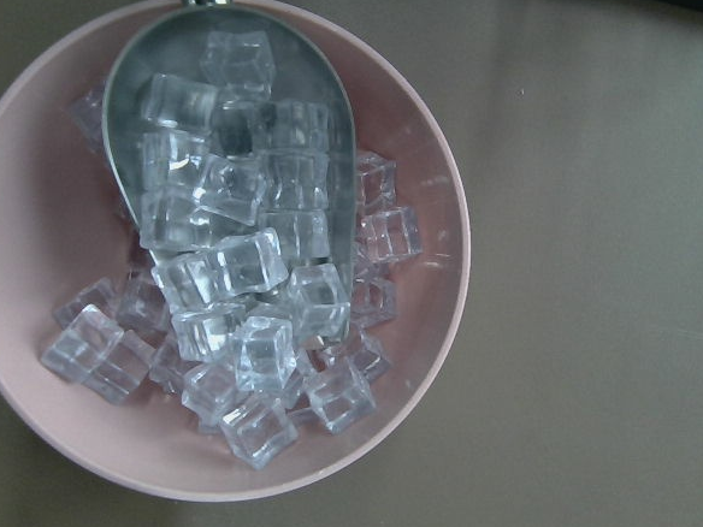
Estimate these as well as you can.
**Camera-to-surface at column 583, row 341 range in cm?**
33.8 centimetres

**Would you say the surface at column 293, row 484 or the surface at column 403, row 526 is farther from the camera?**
the surface at column 403, row 526

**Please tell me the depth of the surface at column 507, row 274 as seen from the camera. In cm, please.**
33.2 centimetres

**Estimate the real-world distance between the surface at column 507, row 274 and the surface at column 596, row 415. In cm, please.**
10.3 centimetres

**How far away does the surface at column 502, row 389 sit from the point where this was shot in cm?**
33.2 centimetres

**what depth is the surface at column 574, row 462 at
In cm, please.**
33.7 centimetres

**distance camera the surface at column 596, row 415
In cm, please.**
33.8 centimetres

